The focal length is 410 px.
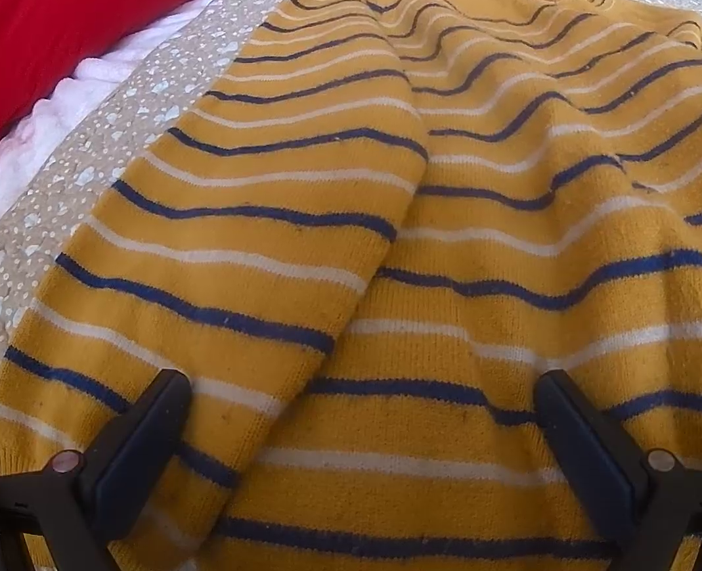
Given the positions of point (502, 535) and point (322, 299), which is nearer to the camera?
point (502, 535)

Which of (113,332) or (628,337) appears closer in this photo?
(628,337)

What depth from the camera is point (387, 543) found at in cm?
7.7

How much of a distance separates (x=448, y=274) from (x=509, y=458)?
2.14 inches

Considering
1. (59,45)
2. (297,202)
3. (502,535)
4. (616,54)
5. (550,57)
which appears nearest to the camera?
(502,535)

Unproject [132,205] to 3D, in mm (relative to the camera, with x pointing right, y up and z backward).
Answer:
(-86, 30, -140)

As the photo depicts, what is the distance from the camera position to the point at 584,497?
69 mm

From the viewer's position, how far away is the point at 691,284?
0.079 metres

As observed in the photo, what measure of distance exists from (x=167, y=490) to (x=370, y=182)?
0.105 m

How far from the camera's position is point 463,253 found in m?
0.117

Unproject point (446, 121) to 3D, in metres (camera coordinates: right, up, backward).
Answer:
(0.039, 0.067, -0.153)

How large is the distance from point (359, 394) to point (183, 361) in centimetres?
4.9

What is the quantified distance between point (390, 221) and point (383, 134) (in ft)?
0.128

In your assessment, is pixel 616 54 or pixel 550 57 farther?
pixel 550 57

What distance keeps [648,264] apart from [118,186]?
188 millimetres

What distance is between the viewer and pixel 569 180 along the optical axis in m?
0.112

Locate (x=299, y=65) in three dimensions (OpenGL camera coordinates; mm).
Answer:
(-28, 113, -185)

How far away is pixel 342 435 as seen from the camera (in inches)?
3.59

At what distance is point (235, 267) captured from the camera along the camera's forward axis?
0.115 meters

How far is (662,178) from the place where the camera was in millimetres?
115

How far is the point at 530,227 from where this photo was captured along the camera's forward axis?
0.387ft

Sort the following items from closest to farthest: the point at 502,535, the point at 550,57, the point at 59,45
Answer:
1. the point at 502,535
2. the point at 550,57
3. the point at 59,45
